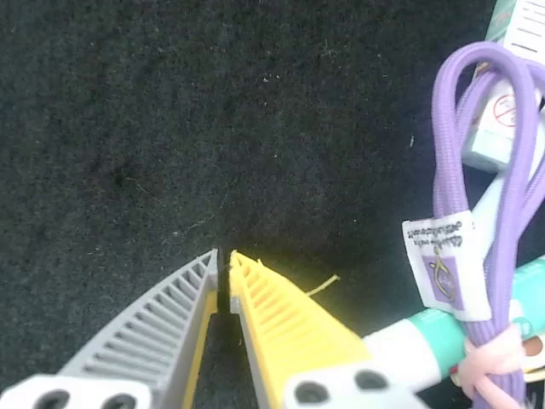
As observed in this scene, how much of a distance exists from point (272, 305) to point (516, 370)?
0.241 feet

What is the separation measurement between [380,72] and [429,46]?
0.065ft

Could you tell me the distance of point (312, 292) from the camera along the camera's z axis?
13.7 cm

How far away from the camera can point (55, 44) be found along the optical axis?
0.478ft

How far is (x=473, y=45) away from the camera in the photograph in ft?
0.395

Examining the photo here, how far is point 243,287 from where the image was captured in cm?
11.0

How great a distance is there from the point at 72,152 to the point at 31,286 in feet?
0.168

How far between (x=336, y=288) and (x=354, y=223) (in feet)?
0.078

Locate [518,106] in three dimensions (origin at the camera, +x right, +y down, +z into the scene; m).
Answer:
(0.078, -0.028, 0.118)

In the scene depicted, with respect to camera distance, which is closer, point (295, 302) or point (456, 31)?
point (295, 302)

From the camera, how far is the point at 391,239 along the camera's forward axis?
0.446 feet

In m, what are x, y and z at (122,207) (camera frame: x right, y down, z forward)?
(-0.052, 0.003, 0.142)

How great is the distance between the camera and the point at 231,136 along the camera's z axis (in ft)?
0.462

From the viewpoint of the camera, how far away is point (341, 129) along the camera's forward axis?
13.9cm

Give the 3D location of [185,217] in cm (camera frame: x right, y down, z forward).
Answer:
(-2.9, 0.7, 14.1)

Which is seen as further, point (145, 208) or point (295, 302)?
point (145, 208)

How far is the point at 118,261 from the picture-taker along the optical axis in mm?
141

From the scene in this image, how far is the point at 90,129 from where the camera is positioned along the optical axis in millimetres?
144

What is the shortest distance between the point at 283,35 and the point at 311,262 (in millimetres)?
83

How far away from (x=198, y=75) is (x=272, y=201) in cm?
5.4

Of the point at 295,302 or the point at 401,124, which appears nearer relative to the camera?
the point at 295,302
